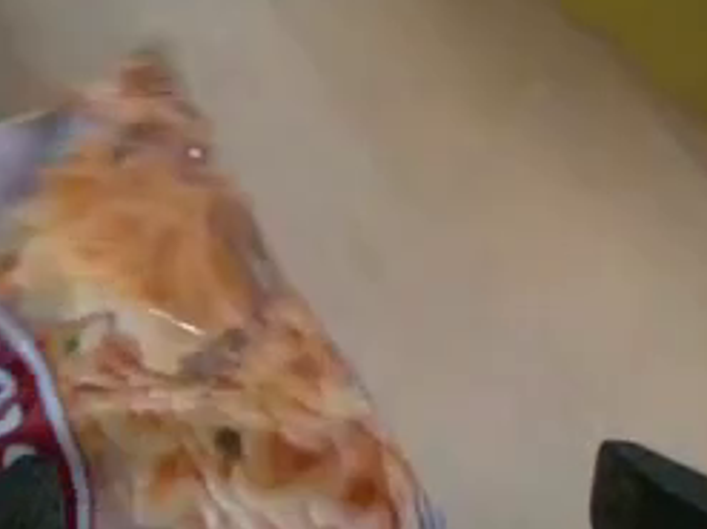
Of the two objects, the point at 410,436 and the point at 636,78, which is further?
the point at 636,78

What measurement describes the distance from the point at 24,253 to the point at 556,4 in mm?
113

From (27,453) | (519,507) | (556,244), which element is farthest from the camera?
(556,244)

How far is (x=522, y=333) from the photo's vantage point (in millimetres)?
152

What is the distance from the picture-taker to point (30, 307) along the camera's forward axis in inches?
4.48

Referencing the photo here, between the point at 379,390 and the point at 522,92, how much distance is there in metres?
0.062

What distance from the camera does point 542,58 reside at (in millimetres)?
177

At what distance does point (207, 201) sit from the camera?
132mm

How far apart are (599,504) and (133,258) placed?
0.065 meters

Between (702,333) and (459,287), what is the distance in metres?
0.038

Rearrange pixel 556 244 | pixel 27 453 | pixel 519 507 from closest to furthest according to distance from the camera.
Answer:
pixel 27 453, pixel 519 507, pixel 556 244

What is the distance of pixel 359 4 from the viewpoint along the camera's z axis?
0.598 feet

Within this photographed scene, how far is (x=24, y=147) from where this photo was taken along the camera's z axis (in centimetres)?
13.2

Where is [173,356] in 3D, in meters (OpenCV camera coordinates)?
(-0.022, 0.011, 0.112)

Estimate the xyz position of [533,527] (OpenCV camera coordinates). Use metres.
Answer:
(0.026, 0.039, 0.137)

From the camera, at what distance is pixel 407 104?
172 mm

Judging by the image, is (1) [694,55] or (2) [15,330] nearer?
(2) [15,330]

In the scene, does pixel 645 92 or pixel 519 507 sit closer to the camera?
pixel 519 507

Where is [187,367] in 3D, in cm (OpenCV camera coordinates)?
(-2.0, 1.3, 11.1)

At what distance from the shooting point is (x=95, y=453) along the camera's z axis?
0.336 ft

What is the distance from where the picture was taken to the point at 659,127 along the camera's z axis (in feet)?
0.559

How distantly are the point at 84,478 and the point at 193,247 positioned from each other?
0.036 m
